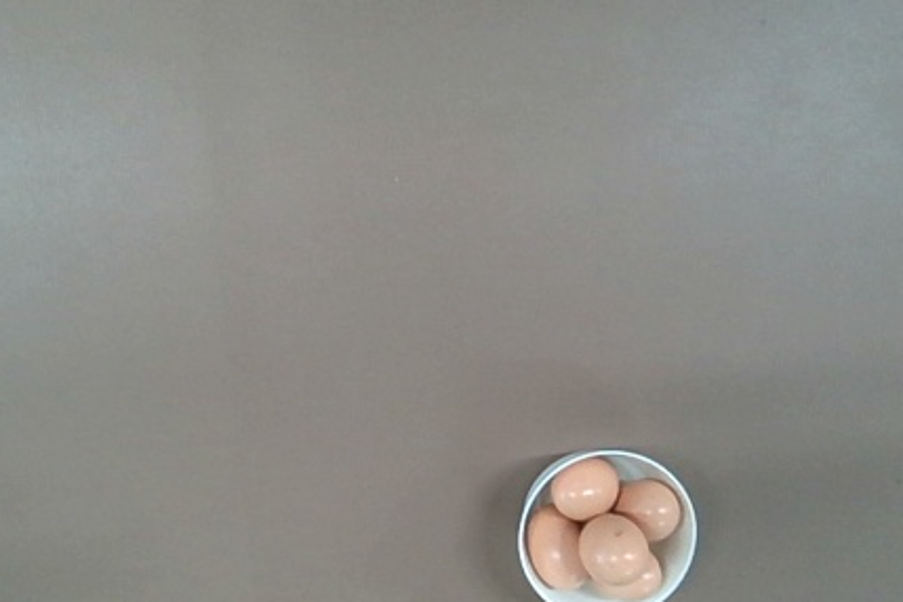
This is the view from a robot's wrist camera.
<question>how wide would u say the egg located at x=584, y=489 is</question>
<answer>4.8 centimeters</answer>
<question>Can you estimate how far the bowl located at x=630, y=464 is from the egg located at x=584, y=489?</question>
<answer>4.5 centimeters</answer>
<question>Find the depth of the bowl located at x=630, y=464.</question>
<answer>55.3 centimeters</answer>
